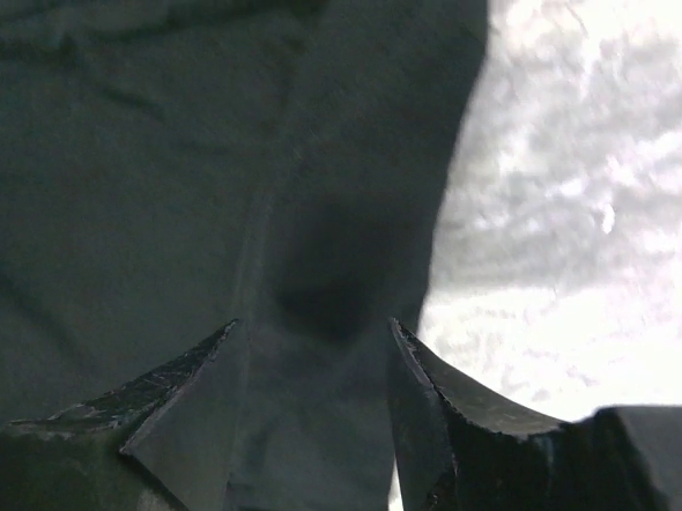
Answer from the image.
Question: how far ahead along the gripper direction is the black cloth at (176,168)
A rough figure will do.
Answer: 62 mm or so.

Question: Exercise: find the lateral displacement from the fingertips to the black cloth. A rough figure will do.
Answer: My estimate is 55 mm to the left.

